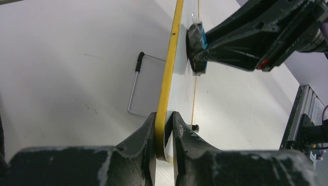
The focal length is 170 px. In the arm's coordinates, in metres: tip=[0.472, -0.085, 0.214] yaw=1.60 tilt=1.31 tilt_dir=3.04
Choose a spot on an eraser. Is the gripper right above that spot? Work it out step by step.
Eraser: pixel (196, 48)
Spot straight below the gripper: (164, 114)
Error right in the image ~ 0.044 m
Error up in the image ~ 0.087 m
Image right, in the arm's axes = (cos(yaw), sin(yaw)) = (cos(1.60), sin(1.60)) = (-0.029, 1.000)
Image up, in the arm's axes = (-sin(yaw), cos(yaw)) = (-1.000, -0.029)
Move = error right * image right + error up * image up = 0.044 * (-0.029, 1.000) + 0.087 * (-1.000, -0.029) = (-0.088, 0.041) m
New position = tip + move = (0.472, -0.085) + (-0.088, 0.041) = (0.384, -0.044) m
Length of the move = sqrt((-0.088)**2 + 0.041**2) = 0.097 m
Lined up (within 0.02 m)? 0.097 >= 0.02, so no
